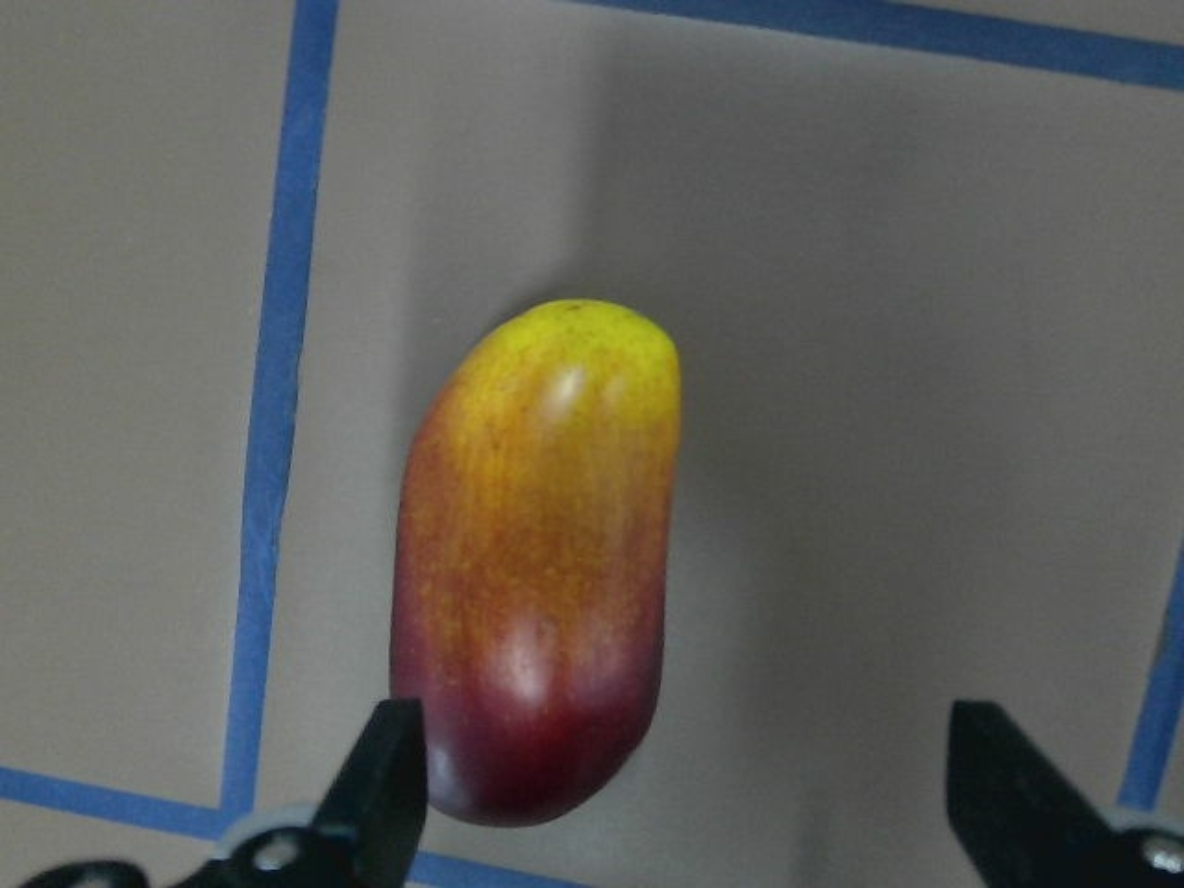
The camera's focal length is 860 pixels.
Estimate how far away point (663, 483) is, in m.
0.183
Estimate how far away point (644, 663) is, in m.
0.182
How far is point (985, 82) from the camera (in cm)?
20.1
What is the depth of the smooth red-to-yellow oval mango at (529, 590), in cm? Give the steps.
Physical size: about 11.1 cm
Edges: (511, 826), (552, 302)
Size in pixels = sqrt((552 - 511)^2 + (826 - 302)^2) = 526 px
Distance from the camera = focal length * physical size / size in pixels = 860 * 11.1 / 526 = 18.1 cm
